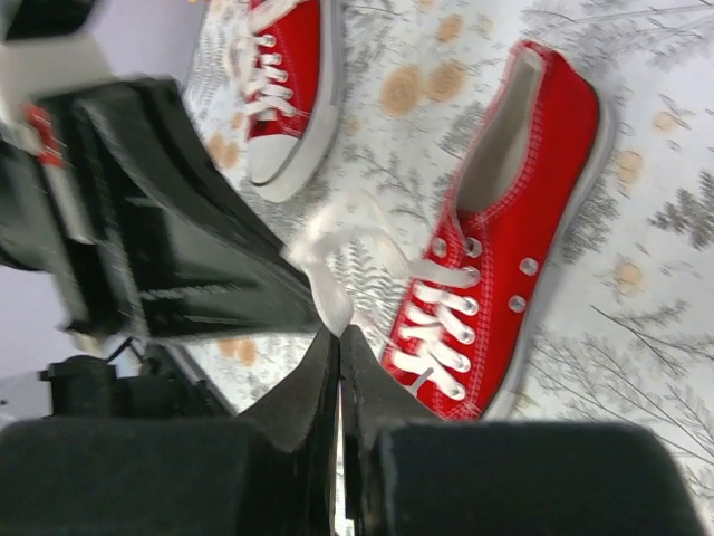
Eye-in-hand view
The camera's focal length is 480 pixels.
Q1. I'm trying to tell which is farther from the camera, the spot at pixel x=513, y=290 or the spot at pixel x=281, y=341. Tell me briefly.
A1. My answer is the spot at pixel x=281, y=341.

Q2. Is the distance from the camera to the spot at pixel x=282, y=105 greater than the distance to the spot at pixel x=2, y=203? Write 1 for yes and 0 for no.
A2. 1

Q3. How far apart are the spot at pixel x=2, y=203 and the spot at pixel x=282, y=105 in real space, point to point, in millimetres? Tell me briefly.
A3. Approximately 258 mm.

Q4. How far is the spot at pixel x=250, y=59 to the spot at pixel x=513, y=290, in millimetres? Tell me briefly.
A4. My estimate is 300 mm.

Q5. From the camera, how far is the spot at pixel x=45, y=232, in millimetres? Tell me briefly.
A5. The camera is 172 mm from the spot at pixel x=45, y=232.

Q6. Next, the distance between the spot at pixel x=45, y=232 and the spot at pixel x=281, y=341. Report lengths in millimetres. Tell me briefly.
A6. That's roughly 290 mm.

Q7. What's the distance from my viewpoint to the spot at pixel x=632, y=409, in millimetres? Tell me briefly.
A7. That's 249 mm.

